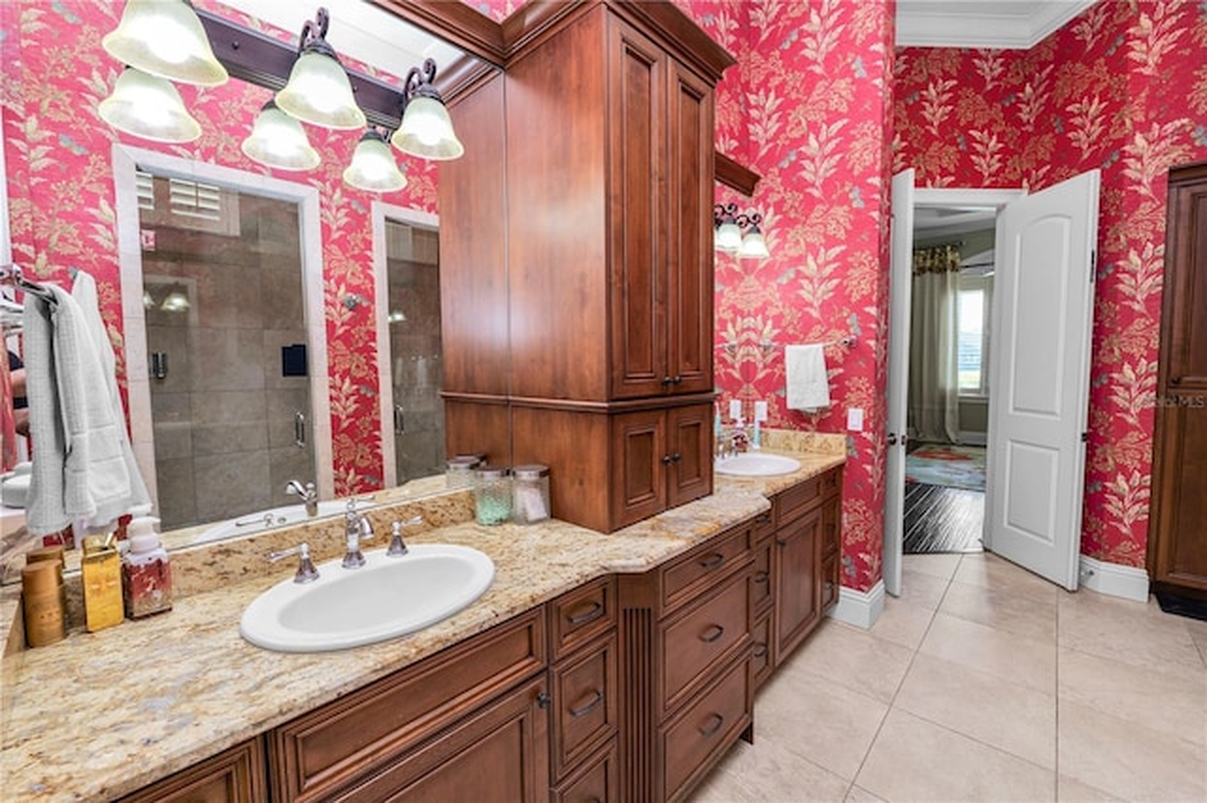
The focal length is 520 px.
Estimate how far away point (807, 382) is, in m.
2.67
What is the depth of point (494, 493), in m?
1.60
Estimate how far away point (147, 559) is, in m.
1.02
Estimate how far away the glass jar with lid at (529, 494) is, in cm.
158.8
